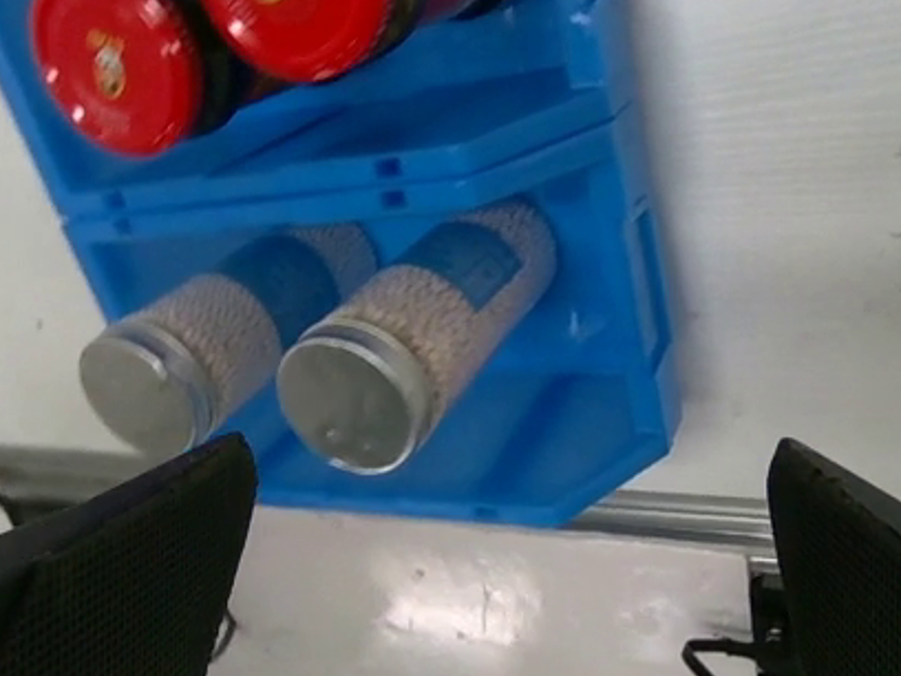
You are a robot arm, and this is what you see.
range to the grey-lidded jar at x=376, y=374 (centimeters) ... 29.9
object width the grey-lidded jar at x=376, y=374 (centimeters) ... 5.3
